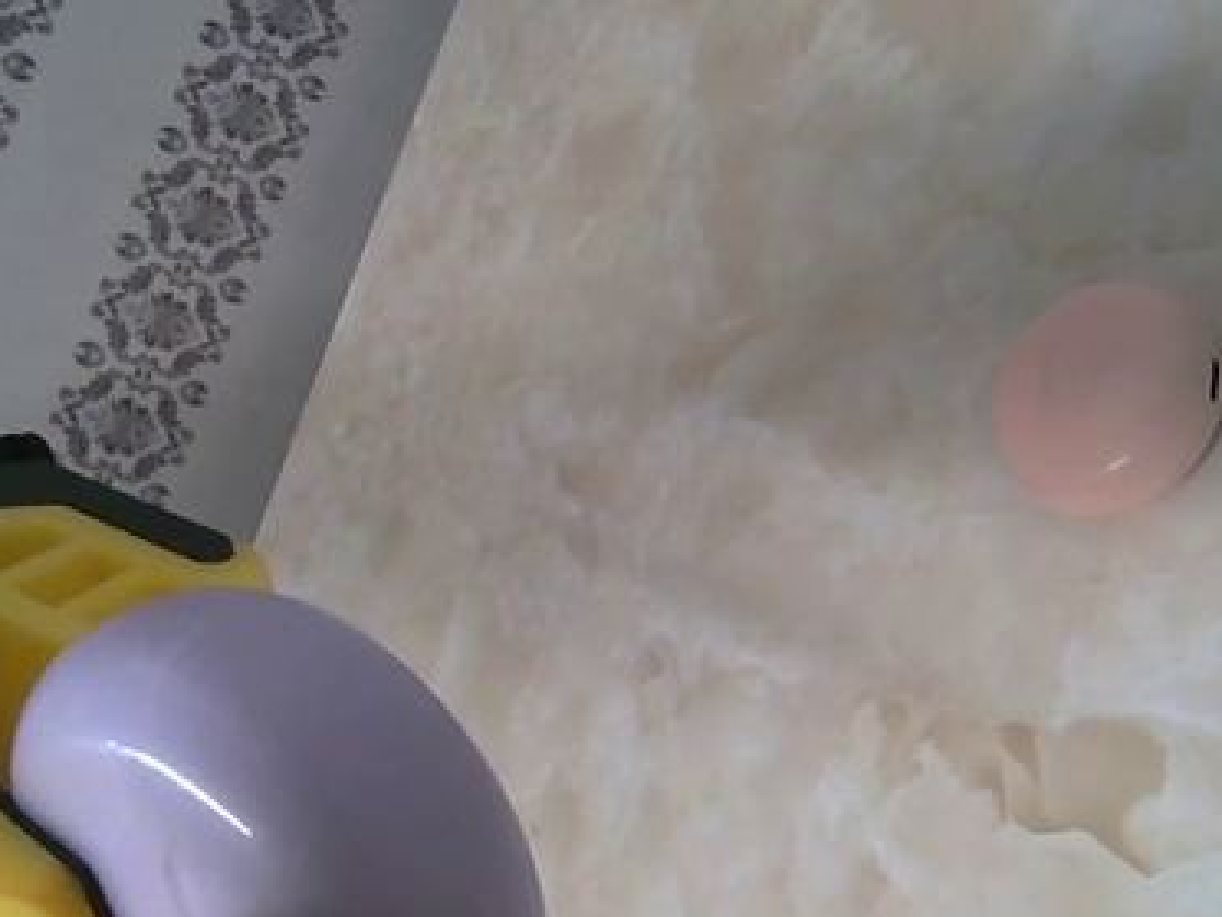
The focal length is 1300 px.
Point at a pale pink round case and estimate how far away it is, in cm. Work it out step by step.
Location: (1111, 386)
Endpoints: (1024, 485), (1195, 313)
Size in pixels = sqrt((1195 - 1024)^2 + (485 - 313)^2) = 243 px
Actual size: about 4.7 cm
Depth = focal length * actual size / size in pixels = 1300 * 4.7 / 243 = 25.1 cm
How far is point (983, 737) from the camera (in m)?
0.279
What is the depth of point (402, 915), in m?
0.091
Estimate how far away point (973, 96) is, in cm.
34.3
